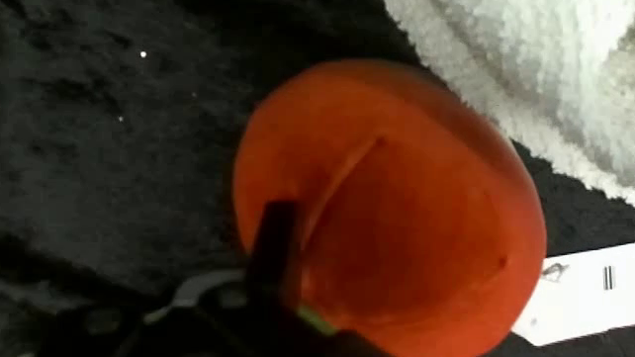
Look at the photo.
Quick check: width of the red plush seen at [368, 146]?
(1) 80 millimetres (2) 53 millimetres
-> 1
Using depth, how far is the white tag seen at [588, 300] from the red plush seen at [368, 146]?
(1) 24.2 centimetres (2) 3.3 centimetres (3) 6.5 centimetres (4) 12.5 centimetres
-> 4
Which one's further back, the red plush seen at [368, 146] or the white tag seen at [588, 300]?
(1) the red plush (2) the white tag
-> 2
